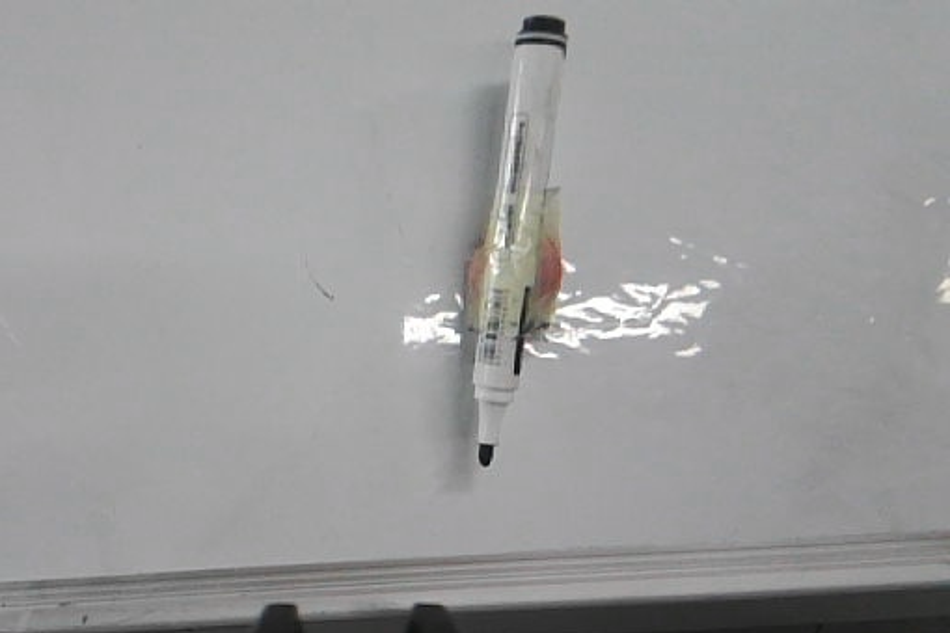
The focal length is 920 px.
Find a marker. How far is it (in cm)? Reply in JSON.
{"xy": [526, 159], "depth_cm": 27.3}
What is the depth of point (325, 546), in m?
0.309
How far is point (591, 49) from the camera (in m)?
0.294
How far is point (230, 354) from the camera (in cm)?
30.2
